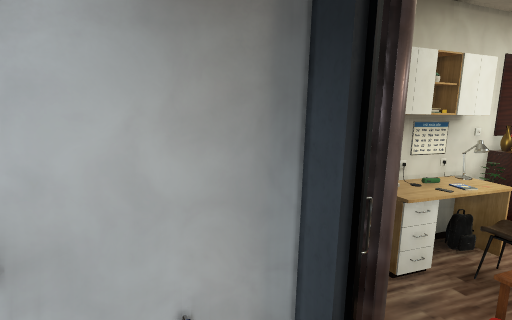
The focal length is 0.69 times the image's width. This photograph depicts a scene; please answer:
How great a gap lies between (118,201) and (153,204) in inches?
5.30

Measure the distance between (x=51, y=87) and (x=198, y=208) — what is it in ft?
2.35

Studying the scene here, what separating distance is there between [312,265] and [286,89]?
0.82 metres

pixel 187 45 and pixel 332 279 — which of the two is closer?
pixel 187 45

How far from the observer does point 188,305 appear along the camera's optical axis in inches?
62.84

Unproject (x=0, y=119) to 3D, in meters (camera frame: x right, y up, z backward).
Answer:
(-0.855, 0.136, -1.200)

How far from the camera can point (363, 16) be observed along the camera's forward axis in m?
1.36

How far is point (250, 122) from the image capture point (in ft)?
5.15

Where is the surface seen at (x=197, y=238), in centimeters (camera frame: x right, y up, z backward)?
(-25.5, -34.2, -156.0)

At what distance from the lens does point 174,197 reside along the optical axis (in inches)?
58.56

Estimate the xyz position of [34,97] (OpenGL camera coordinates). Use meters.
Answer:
(-0.759, 0.214, -1.229)

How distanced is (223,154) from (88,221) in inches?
23.17

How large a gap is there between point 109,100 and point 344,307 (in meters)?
1.29

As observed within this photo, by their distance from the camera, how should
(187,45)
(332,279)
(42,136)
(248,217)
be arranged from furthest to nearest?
(248,217)
(332,279)
(187,45)
(42,136)

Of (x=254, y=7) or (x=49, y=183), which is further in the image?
(x=254, y=7)

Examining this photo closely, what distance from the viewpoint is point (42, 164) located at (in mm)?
1272

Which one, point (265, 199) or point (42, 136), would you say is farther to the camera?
point (265, 199)

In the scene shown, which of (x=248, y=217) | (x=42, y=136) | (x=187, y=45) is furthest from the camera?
(x=248, y=217)

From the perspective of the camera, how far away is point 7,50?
1176 mm

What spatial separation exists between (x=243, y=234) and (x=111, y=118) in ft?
2.49

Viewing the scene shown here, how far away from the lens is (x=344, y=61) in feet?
4.61

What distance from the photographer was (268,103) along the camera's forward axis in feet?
5.21

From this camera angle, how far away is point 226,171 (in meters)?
1.56
